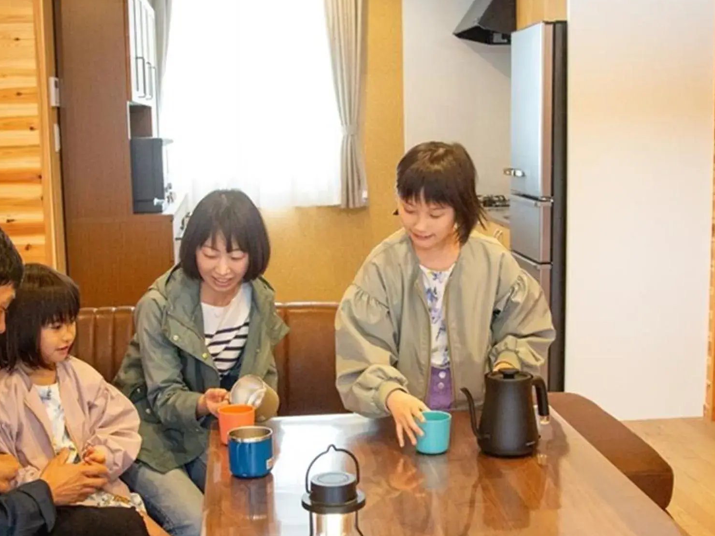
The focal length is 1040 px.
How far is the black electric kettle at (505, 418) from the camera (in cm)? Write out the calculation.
Edge pixels: (468, 408), (550, 408)
Physical span ≈ 16.4 cm
Span in pixels = 550 − 468 = 82 px
Distance = focal length × physical span ÷ span in pixels = 1040 × 16.4 ÷ 82 = 208.0 cm
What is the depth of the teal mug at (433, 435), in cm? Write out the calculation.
Edge pixels: (433, 409), (433, 455)
Physical span ≈ 9.2 cm
Span in pixels = 455 − 409 = 46 px
Distance = focal length × physical span ÷ span in pixels = 1040 × 9.2 ÷ 46 = 208.0 cm
